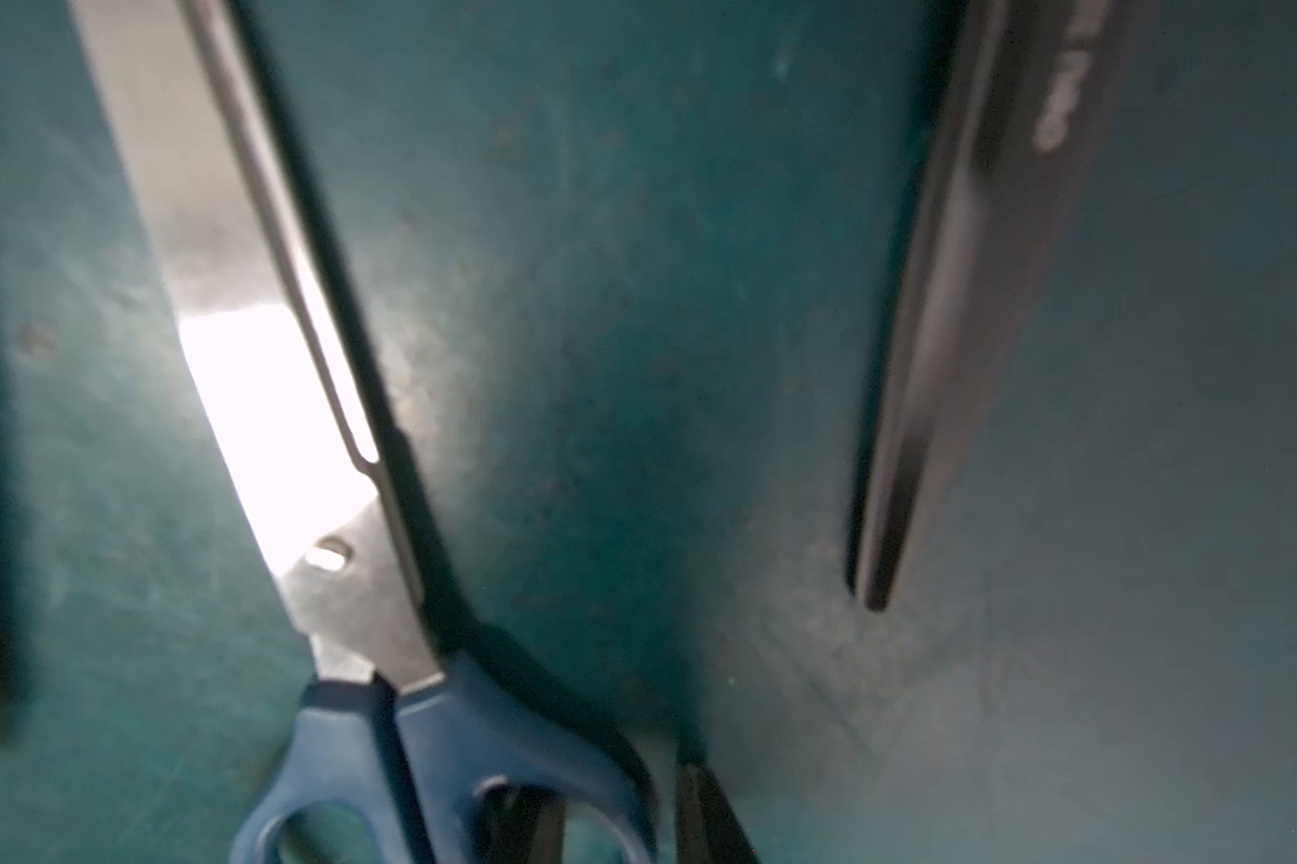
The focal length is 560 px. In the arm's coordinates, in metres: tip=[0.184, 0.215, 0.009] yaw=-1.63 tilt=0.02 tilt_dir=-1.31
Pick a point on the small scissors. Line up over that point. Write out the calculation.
Small scissors: at (413, 738)
Spot straight below the gripper: (593, 816)
Error right in the image ≈ -0.025 m
Error up in the image ≈ 0.024 m
Image right, in the arm's axes = (cos(yaw), sin(yaw)) = (cos(-1.63), sin(-1.63)) = (-0.059, -0.998)
Image up, in the arm's axes = (-sin(yaw), cos(yaw)) = (0.998, -0.059)
Move = error right × image right + error up × image up = -0.025 × (-0.059, -0.998) + 0.024 × (0.998, -0.059) = (0.025, 0.024) m
Goal = tip + move = (0.184, 0.215) + (0.025, 0.024) = (0.209, 0.239) m
Distance to move = √(0.025² + 0.024²) = 0.035 m
Lined up before moving (within 0.02 m)? 0.035 ≥ 0.02, so no
